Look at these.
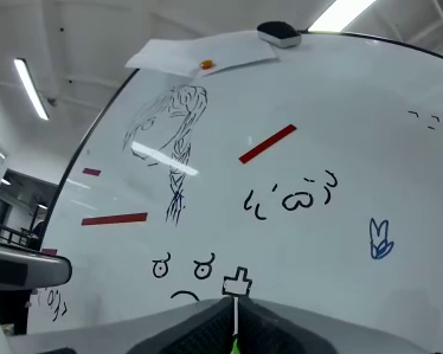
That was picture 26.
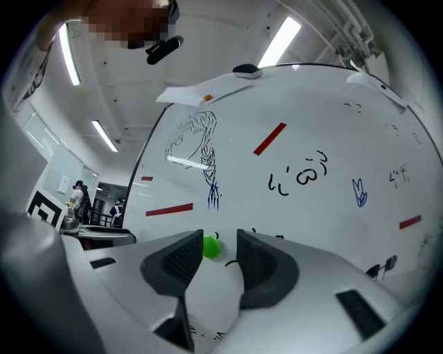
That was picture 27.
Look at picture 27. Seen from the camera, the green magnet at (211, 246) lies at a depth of 0.112 m.
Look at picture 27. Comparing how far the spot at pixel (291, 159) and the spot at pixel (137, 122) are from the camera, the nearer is the spot at pixel (291, 159).
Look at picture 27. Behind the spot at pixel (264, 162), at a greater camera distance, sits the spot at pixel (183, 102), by 0.128 m.
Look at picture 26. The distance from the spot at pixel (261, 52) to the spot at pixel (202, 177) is 0.310 m.
